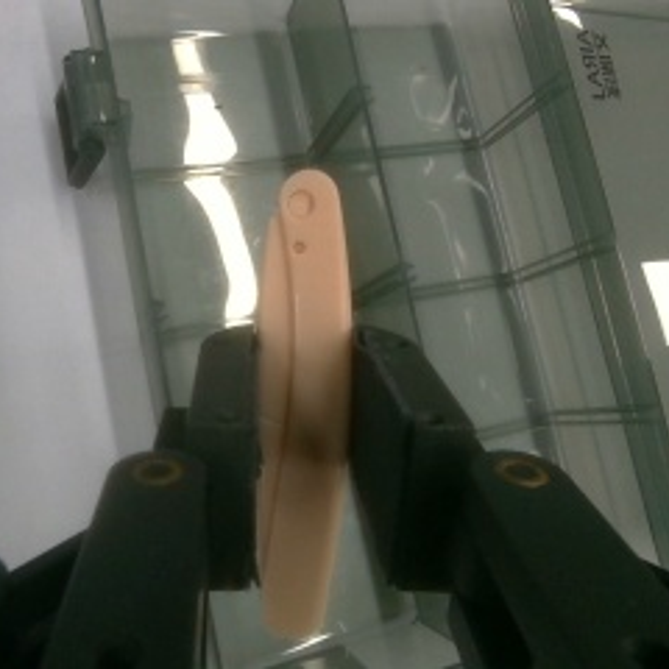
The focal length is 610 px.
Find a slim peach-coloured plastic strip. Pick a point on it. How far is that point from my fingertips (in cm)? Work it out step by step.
Where the fingertips would meet: at (294, 369), depth ≈ 11.2 cm
Slim peach-coloured plastic strip: at (302, 319), depth ≈ 8.2 cm
Ahead = object depth - fingertip depth = 8.2 - 11.2 = -3.0 cm
Right of the fingertips ≈ -0.1 cm
Down from the fingertips ≈ -0.9 cm
Straight-line distance = √(ahead² + right² + down²) = √((-3.0)² + (-0.1)² + (-0.9)²) = 3.1 cm
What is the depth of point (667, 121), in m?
0.221
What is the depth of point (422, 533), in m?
0.073
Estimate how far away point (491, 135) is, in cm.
20.3
